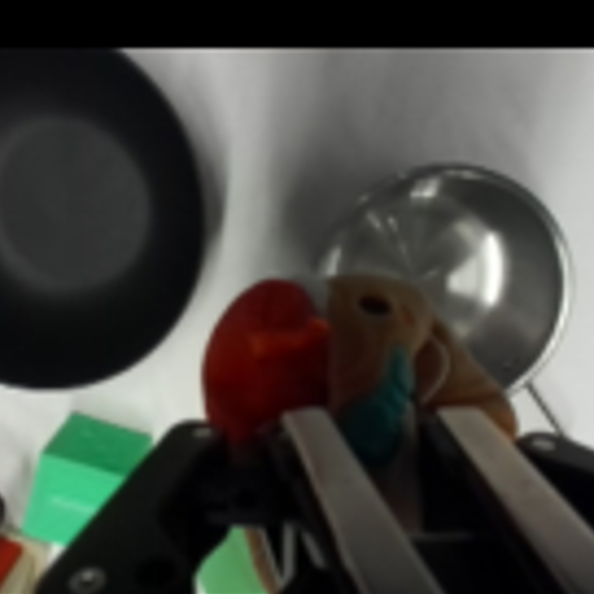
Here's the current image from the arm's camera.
Please estimate how far the shiny metal bowl located at x=456, y=255 lies from the black bowl located at x=24, y=216. (Unit: millimeters) Reply in plain English.
Looks like 245 millimetres.

I'd like the distance from the camera to the shiny metal bowl located at x=456, y=255. (Unit: millimeters) Reply in plain English.
It's 299 millimetres away.

Kindly provide the distance between pixel x=377, y=259 and pixel x=290, y=469. (Unit: millimeters) Reply in plain English.
About 207 millimetres, straight-line.

the depth at pixel x=146, y=543, in millimeters? Reply in plain English.
It's roughly 80 millimetres from the lens.

Find which of pixel x=303, y=238 and pixel x=290, y=469 lies farther from the camera. Reply in plain English.
The more distant is pixel x=303, y=238.

Straight-line distance, pixel x=543, y=120 to pixel x=146, y=543, in millimeters? Reply in plain English.
Best guess: 301 millimetres.

For this image, determine the depth of pixel x=76, y=447. (Unit: millimeters) Reply in plain English.
Close to 296 millimetres.

Compute the depth of pixel x=102, y=425 in camera coordinates. (Unit: millimeters) Reply in plain English.
Around 323 millimetres.

